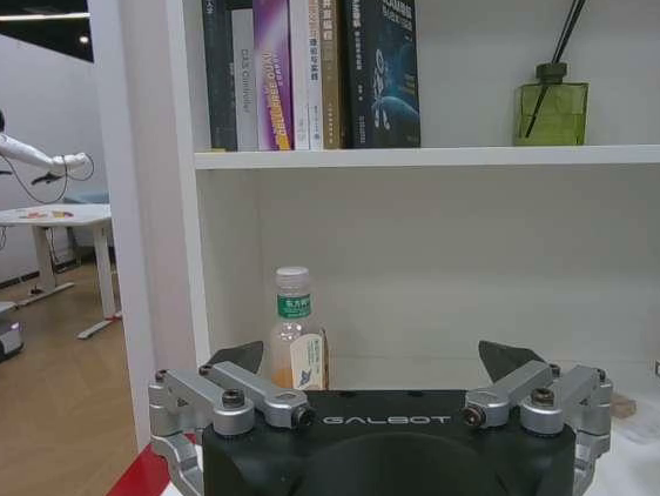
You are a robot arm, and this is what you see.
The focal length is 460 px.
the depth at pixel <40, 104>? around 447.0 centimetres
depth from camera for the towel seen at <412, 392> not in view
Could you check if pixel <648, 136> is closer to the camera than 100 centimetres? True or false? true
